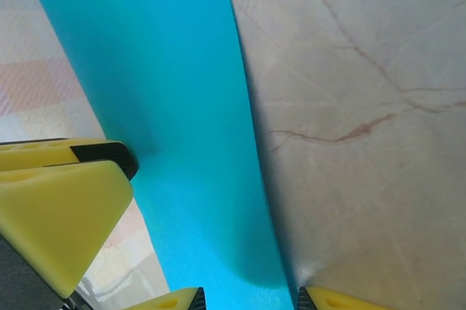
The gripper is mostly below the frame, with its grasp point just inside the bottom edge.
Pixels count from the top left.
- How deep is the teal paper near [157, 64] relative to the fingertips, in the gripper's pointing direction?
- 3.4 centimeters in the pointing direction.
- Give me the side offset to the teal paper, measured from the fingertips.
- 2.9 centimeters to the left.
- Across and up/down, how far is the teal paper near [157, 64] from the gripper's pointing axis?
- You'd move 2.9 centimeters to the left and 6.5 centimeters up.
